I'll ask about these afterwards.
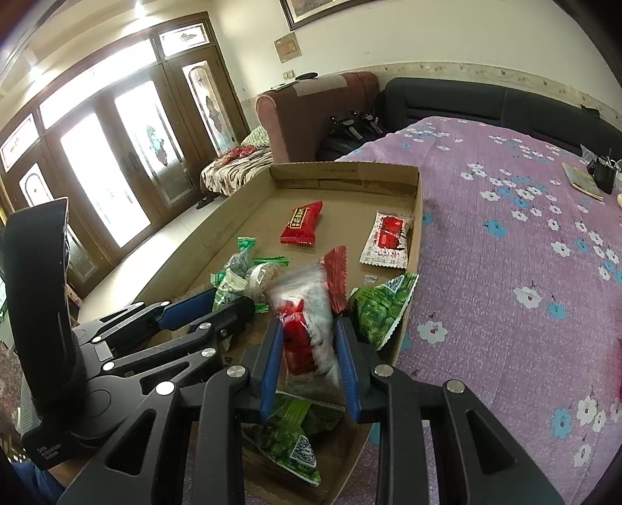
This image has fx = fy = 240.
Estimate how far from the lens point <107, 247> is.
From the look of it, point <107, 247> is 80.3 inches from the camera.

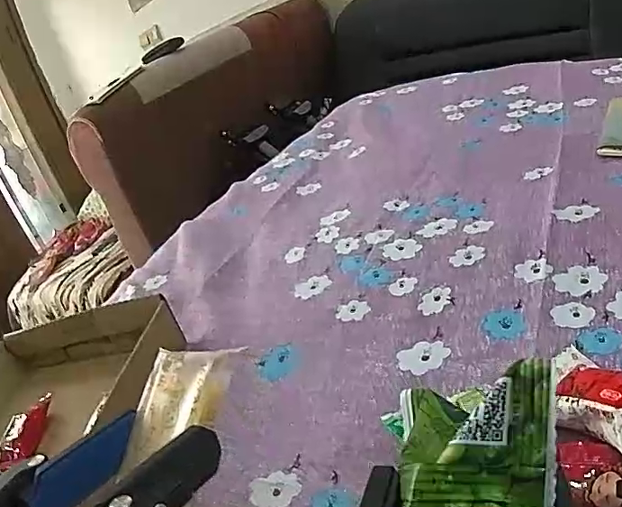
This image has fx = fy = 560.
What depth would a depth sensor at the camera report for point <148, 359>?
The range from the camera to point <148, 359> is 13.1 inches.

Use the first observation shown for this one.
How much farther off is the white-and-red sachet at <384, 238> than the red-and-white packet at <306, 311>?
The depth offset of the white-and-red sachet at <384, 238> relative to the red-and-white packet at <306, 311> is 3.1 inches.

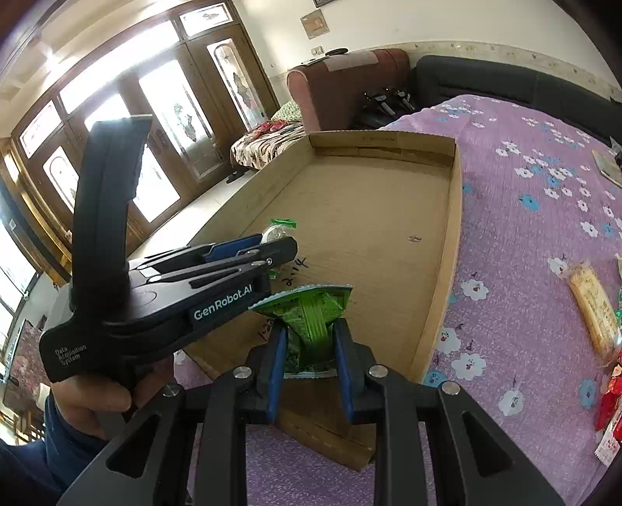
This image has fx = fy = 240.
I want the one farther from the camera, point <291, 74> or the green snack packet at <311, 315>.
Of the pair point <291, 74> and the green snack packet at <311, 315>, the one farther out is point <291, 74>.

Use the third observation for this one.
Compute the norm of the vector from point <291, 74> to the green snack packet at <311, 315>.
The straight-line distance between point <291, 74> and the green snack packet at <311, 315> is 53.5 inches.

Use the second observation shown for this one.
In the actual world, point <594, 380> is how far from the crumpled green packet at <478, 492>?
A straight line from point <594, 380> to the crumpled green packet at <478, 492> would be 4.1 inches long.

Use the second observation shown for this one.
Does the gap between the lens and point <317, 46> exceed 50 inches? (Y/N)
Y

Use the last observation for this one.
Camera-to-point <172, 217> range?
Point <172, 217> is at a depth of 100.4 inches.

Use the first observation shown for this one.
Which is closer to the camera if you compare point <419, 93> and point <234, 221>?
Looking at point <419, 93> and point <234, 221>, what sits nearer the lens is point <234, 221>.

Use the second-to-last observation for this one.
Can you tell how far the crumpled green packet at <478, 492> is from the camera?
The crumpled green packet at <478, 492> is at a depth of 3.6 inches.

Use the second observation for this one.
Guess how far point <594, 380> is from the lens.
Point <594, 380> appears at a camera distance of 6.7 inches.

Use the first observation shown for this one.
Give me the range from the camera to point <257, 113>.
Along the camera's viewing axis, point <257, 113> is 45.3 inches out.

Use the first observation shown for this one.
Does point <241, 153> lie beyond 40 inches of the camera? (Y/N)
Y

